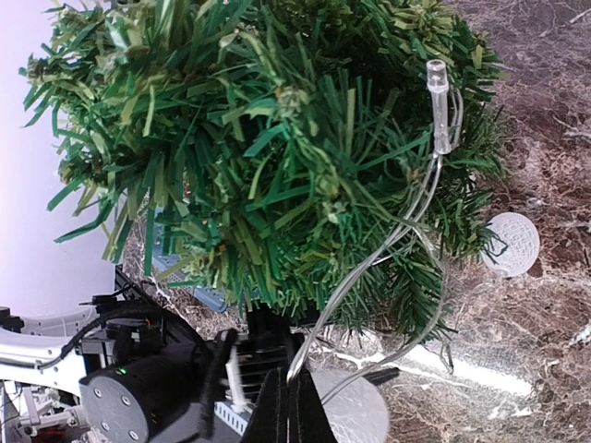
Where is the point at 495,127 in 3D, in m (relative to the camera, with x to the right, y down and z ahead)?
(0.187, -0.085, 0.233)

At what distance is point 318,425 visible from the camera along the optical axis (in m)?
0.062

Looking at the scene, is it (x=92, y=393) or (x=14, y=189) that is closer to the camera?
(x=92, y=393)

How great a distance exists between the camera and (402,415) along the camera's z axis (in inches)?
10.83

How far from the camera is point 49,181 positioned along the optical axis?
608 mm

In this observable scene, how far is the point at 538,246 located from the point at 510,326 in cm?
7.3

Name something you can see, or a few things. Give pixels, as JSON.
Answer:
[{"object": "clear light wire", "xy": [406, 221]}]

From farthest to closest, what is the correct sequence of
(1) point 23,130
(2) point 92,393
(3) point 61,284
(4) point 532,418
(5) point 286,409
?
(3) point 61,284
(1) point 23,130
(4) point 532,418
(2) point 92,393
(5) point 286,409

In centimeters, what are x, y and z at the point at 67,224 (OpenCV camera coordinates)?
(-54.9, 0.6, 66.2)

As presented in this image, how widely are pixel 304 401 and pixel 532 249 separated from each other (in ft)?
0.809

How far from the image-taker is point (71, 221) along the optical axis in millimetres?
668

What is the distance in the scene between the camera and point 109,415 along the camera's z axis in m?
0.164

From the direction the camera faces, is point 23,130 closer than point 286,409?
No

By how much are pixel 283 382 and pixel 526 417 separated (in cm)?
28.1

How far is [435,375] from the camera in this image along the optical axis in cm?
25.9

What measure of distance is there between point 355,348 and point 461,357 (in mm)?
115

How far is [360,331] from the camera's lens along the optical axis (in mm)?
289

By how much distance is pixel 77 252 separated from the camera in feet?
2.264
